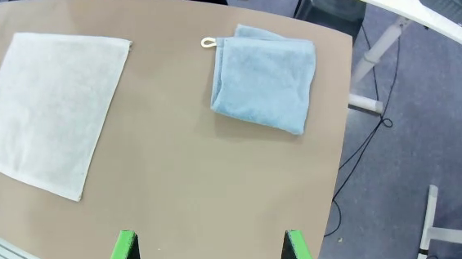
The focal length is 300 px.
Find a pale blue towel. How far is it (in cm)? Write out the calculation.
Pixel: (263, 77)
Opposite edges: (214, 67), (310, 88)
Span in pixels = √((310 - 214)² + (88 - 67)²) = 98 px
Actual span ≈ 17.6 cm
Distance = focal length · actual span / span in pixels = 300 · 17.6 / 98 = 53.9 cm
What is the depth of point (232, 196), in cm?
50.0
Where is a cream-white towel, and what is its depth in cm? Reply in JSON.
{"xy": [49, 110], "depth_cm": 56.3}
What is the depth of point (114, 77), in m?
0.555
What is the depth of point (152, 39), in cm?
55.7
